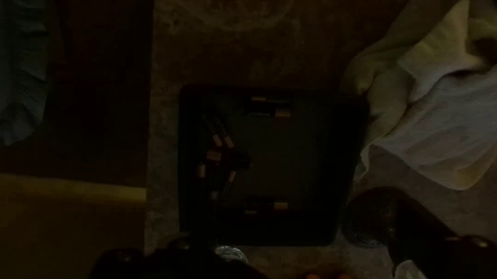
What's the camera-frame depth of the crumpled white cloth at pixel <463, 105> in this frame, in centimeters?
29.5 cm

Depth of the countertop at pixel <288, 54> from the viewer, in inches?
12.8 in

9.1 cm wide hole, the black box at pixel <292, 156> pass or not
no

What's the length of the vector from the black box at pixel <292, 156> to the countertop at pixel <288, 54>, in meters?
0.107 m

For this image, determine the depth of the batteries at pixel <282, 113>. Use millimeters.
336 mm

